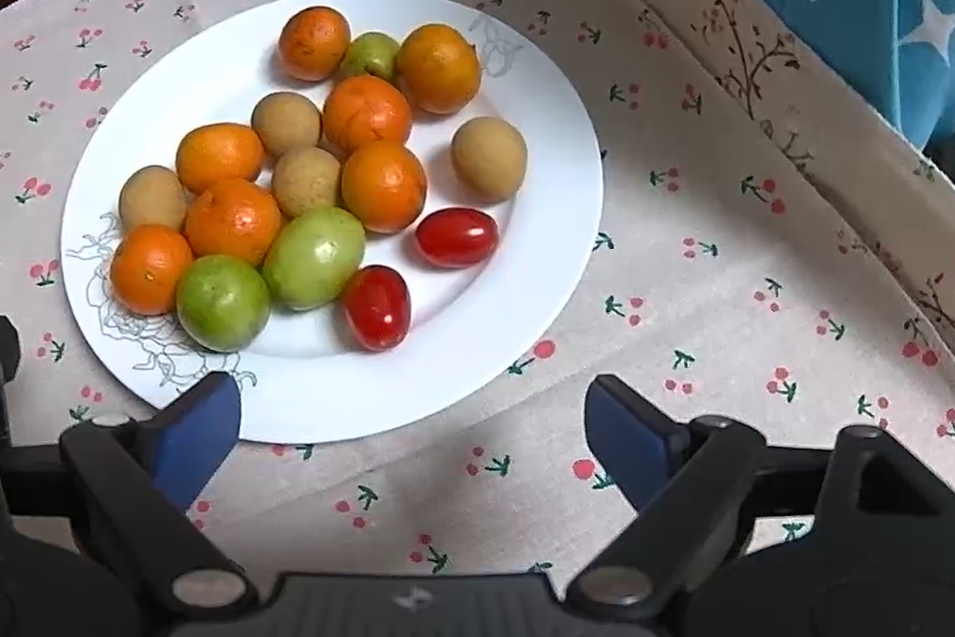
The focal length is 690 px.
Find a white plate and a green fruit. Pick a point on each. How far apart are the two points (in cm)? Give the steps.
White plate: pixel (304, 383), depth ≈ 20.7 cm
Green fruit: pixel (315, 253), depth ≈ 21.5 cm
Gap across the image ≈ 4.0 cm
Depth gap = 21.5 − 20.7 = 0.8 cm
Total distance = √(gap across the image² + depth gap²) = √(4.0² + 0.8²) = 4.1 cm
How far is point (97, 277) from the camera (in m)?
0.233
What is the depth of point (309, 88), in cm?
28.7
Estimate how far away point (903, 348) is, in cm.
18.9
